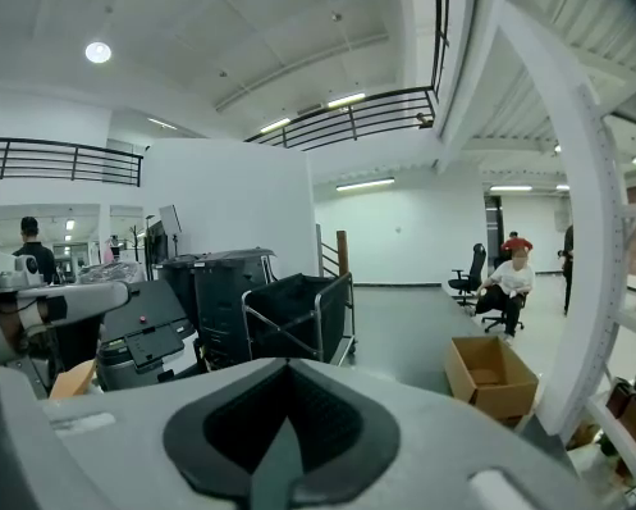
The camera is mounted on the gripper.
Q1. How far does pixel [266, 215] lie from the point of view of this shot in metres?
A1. 1.95 m.

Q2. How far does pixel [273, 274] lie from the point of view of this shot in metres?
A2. 1.57 m.

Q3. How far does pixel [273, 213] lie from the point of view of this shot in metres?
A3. 1.93 m.

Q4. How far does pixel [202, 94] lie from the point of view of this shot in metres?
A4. 3.97 m.

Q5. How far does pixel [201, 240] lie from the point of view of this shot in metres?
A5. 2.27 m.

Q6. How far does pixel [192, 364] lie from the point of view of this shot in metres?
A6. 0.83 m.

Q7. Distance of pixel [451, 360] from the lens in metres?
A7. 1.16 m.

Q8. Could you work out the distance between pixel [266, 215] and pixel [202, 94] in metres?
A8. 5.30 m.

